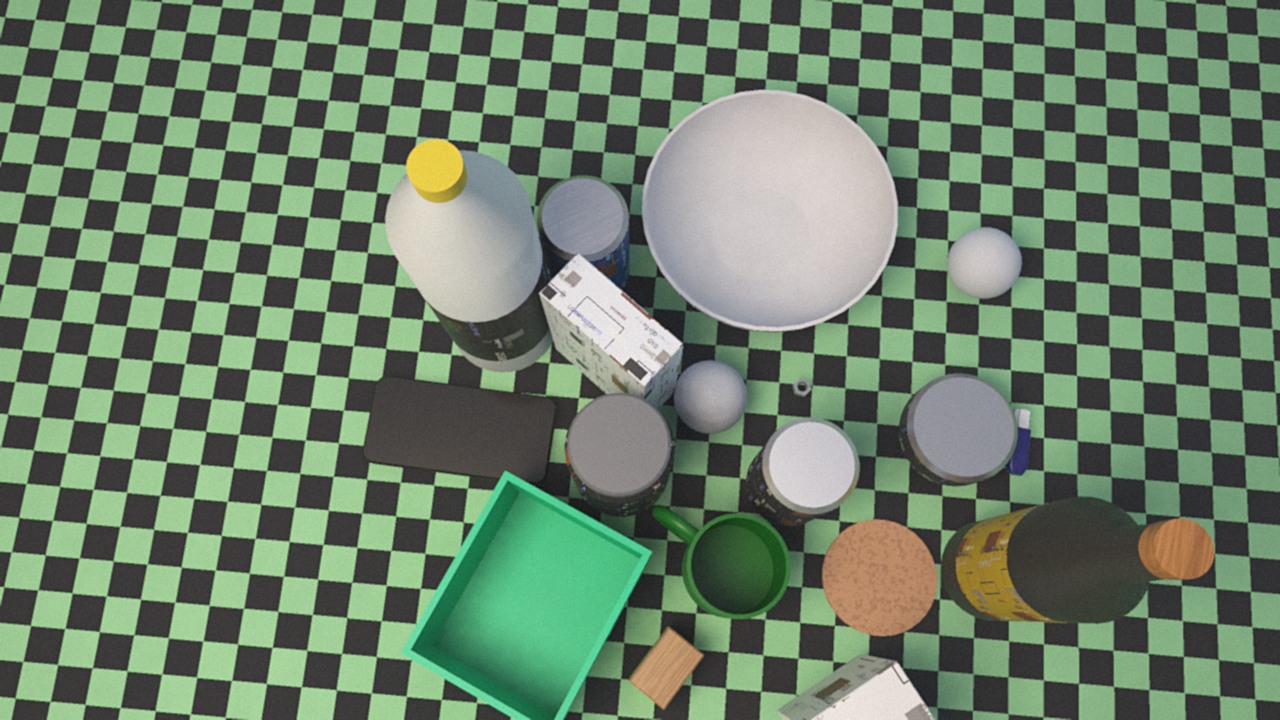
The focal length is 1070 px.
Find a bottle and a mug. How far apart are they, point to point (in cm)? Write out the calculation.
Bottle: at (1068, 562), depth ≈ 61.7 cm
Mug: at (731, 563), depth ≈ 82.4 cm
Difference in the image plane ≈ 18.1 cm
Depth difference = 82.4 - 61.7 = 20.7 cm
Distance = √(difference in the image plane² + depth difference²) = √(18.1² + 20.7²) = 27.5 cm
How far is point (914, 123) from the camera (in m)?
0.913
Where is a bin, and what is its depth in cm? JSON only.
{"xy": [527, 603], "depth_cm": 81.8}
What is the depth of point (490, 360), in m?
0.822
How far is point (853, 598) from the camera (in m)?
0.819
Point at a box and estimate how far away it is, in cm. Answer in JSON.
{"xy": [610, 334], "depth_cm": 70.6}
